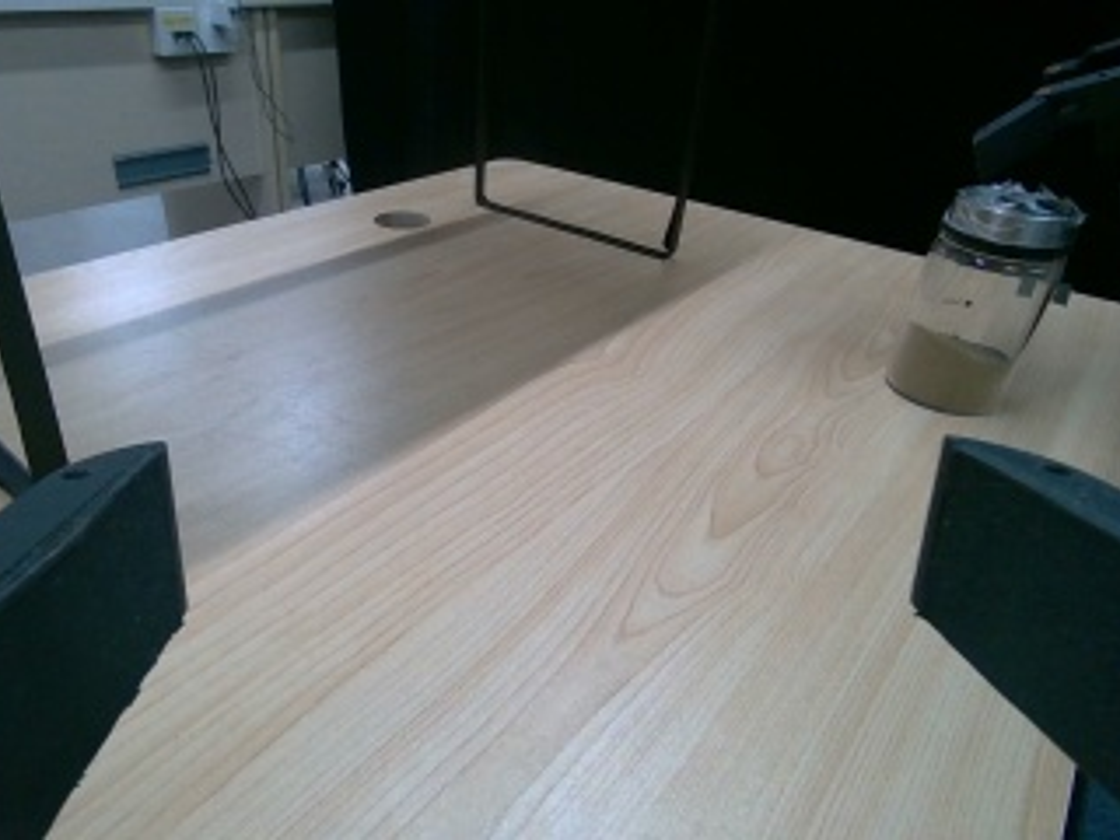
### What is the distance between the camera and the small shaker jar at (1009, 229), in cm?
~35.1 centimeters

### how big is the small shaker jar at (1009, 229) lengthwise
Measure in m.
~0.110 meters

